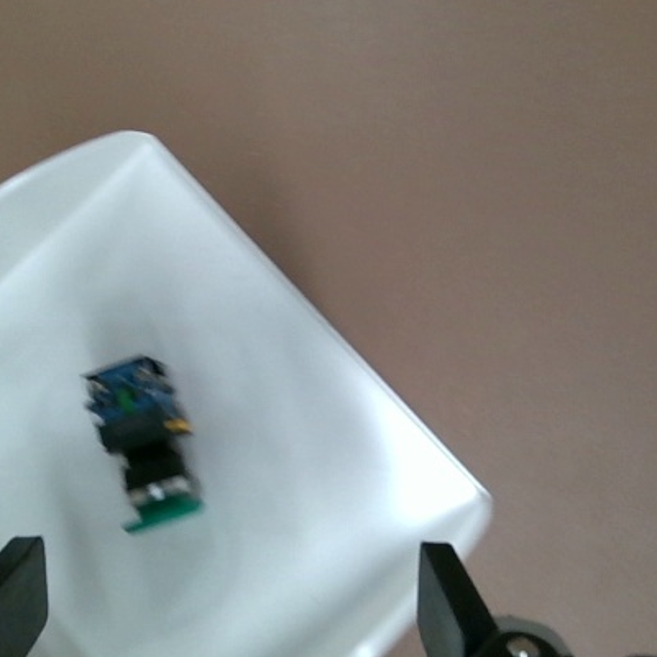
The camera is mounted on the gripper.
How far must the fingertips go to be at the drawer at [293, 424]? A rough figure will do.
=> 148mm
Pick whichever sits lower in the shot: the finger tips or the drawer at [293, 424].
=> the finger tips
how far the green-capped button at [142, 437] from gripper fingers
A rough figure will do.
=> 140mm
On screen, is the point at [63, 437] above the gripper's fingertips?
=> yes
